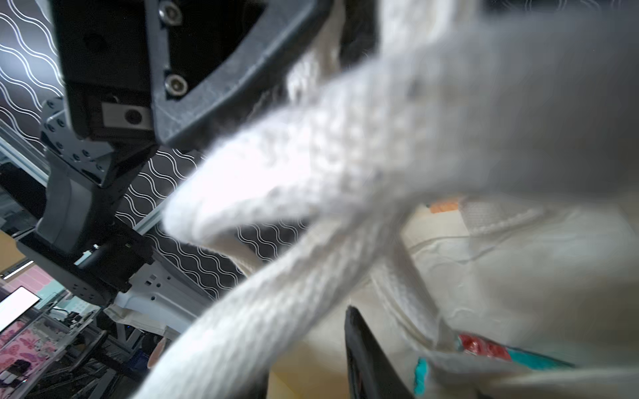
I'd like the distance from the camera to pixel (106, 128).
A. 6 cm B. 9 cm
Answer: B
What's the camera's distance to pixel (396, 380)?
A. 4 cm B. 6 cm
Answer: B
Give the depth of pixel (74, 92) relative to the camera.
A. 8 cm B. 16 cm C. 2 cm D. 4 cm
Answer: A
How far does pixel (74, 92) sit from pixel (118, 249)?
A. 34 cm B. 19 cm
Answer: A
